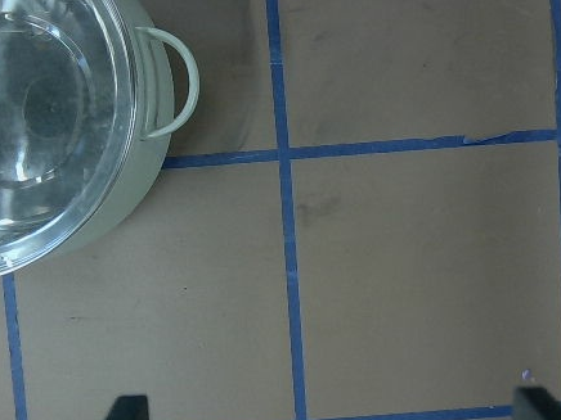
larger camera distance the point at (25, 198) or the point at (124, 296): the point at (124, 296)
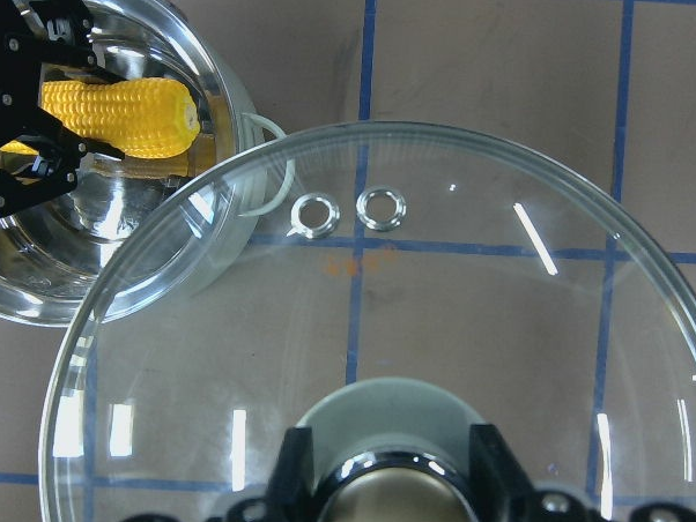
larger camera distance the point at (24, 338) or the point at (386, 200): the point at (24, 338)
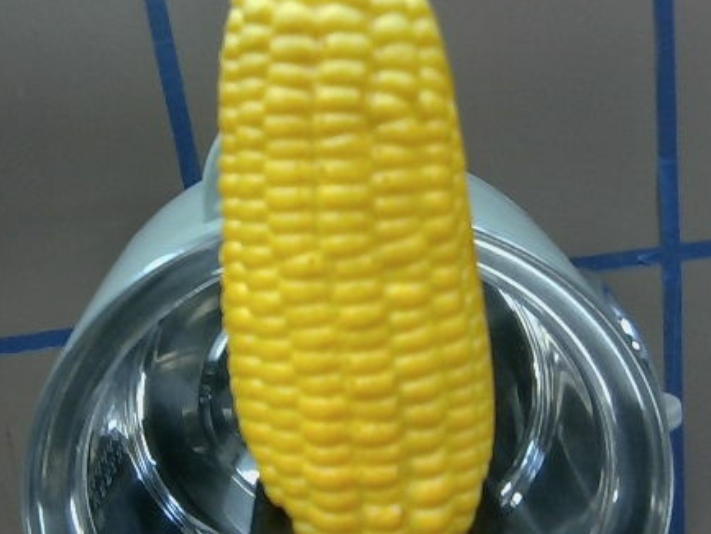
larger camera distance the point at (508, 4) or the point at (687, 362): the point at (687, 362)
